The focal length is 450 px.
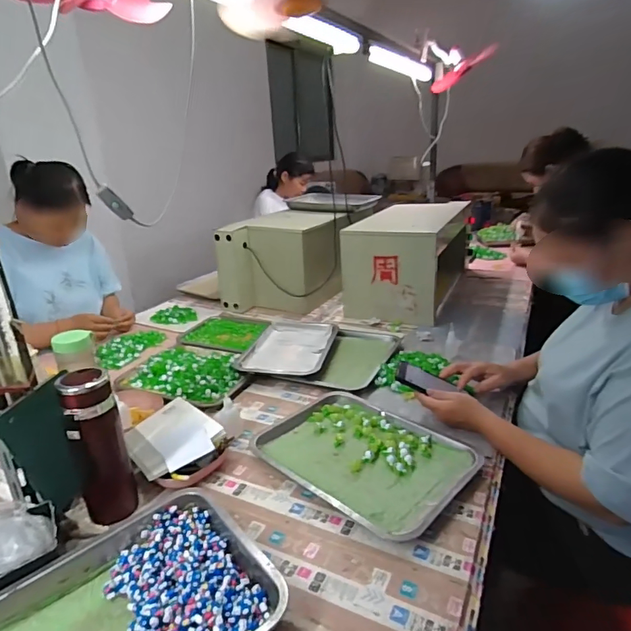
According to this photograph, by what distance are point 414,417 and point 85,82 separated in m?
2.430

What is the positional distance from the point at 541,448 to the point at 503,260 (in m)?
1.132

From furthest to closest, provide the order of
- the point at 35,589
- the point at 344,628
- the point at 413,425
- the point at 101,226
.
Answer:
the point at 101,226 → the point at 413,425 → the point at 35,589 → the point at 344,628

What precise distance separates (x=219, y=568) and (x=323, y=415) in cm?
37.6

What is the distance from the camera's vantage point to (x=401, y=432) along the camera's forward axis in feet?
2.687

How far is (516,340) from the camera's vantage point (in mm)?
1105

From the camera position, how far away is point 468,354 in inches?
43.32

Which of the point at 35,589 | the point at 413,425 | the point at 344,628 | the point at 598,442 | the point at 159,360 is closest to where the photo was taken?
the point at 344,628

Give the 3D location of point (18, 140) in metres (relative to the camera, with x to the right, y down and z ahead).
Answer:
(-1.087, -0.641, 1.640)

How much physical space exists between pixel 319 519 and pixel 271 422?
25.4 centimetres

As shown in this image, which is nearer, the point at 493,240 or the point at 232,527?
the point at 232,527

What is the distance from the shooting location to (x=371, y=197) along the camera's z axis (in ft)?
5.584

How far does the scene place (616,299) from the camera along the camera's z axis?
0.672 m

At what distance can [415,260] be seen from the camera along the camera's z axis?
1.205 meters

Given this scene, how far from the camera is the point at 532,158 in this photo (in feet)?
4.896

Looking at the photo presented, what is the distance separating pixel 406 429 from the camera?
0.821m

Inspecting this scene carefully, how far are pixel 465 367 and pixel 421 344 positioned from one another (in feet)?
0.795

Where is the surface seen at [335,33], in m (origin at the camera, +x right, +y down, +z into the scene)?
(0.061, -0.858, 1.361)

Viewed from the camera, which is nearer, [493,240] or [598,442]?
[598,442]

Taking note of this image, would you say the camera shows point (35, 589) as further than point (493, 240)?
No

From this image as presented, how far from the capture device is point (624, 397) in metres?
0.594

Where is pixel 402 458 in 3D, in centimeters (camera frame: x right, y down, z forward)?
(14.5, 23.9, 74.8)

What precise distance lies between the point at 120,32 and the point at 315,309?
187.4 cm
